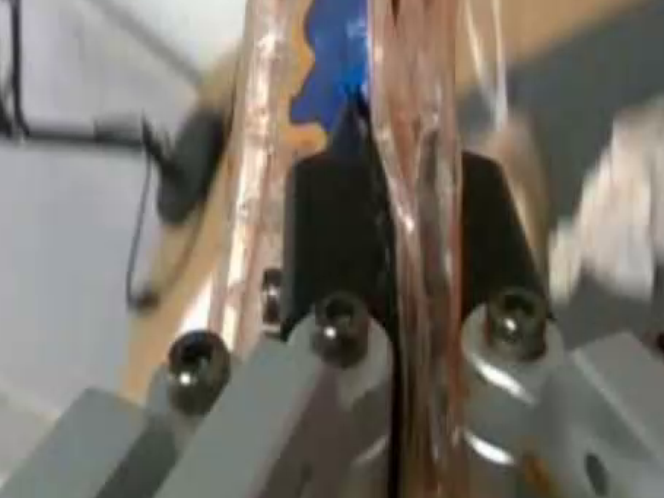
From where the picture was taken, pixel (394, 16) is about 121mm away.
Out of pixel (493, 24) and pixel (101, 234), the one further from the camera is pixel (101, 234).
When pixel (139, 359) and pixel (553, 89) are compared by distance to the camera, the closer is pixel (553, 89).
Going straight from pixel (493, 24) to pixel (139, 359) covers 539mm.
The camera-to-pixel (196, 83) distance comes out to 1164mm.
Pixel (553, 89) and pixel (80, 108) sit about 828mm from each other.
